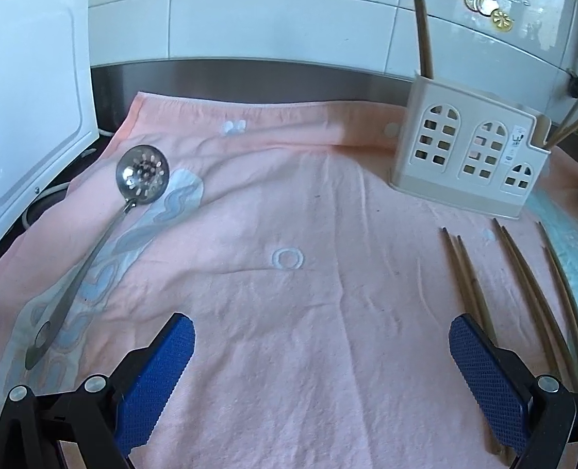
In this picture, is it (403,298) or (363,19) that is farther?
(363,19)

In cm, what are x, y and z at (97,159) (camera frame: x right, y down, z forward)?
(-27.2, -10.2, 38.0)

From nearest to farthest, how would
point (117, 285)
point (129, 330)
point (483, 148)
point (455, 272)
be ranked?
point (129, 330)
point (117, 285)
point (455, 272)
point (483, 148)

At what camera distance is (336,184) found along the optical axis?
365mm

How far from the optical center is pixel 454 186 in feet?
1.122

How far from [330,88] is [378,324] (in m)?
0.336

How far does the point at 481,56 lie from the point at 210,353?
1.754 ft

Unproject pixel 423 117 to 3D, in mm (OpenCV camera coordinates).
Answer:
(145, -129, 309)

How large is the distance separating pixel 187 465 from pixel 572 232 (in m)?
0.541

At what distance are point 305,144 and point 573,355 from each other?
16.07 inches

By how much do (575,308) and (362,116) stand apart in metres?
0.368

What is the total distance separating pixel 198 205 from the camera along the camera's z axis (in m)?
0.312

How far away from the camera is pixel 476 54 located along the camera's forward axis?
0.375 m

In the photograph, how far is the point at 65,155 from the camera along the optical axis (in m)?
0.337

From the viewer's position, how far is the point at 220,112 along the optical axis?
1.409ft

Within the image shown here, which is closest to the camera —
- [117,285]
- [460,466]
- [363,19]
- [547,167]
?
[460,466]

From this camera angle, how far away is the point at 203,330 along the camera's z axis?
0.206m

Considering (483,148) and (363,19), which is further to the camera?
(363,19)

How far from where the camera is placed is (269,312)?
0.224 meters

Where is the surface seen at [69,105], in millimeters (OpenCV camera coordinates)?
(-294, -165, 320)

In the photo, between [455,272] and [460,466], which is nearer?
[460,466]

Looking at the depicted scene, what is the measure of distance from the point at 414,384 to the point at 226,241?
0.190m

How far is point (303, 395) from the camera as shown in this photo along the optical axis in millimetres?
177
